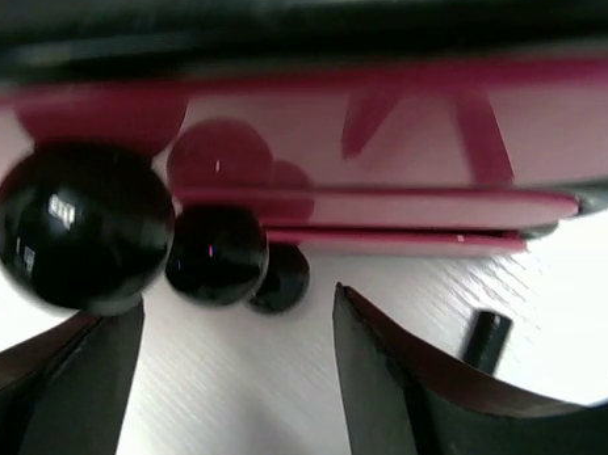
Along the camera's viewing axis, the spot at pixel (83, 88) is 6.3 cm out.
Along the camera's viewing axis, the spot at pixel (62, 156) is 8.1 cm out.
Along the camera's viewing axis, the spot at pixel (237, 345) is 23.4 cm out.
